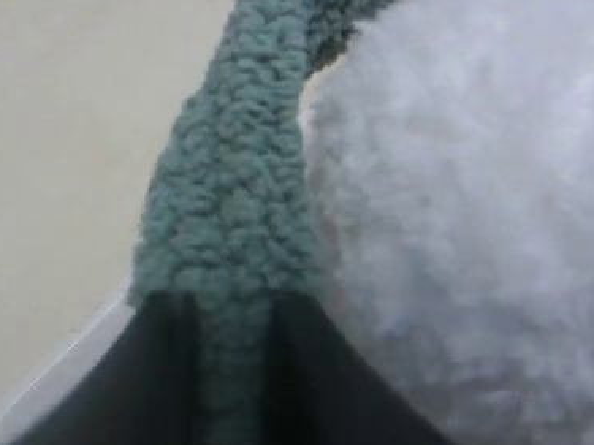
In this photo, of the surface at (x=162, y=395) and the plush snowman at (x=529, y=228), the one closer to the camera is the surface at (x=162, y=395).
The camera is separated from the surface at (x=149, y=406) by 3.2 inches.
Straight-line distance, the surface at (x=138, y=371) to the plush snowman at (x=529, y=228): 2.8 inches.
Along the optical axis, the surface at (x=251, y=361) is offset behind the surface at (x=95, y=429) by 1.6 inches.
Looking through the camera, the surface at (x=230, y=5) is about 14.6 inches away.
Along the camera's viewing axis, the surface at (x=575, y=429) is 5.1 inches out.
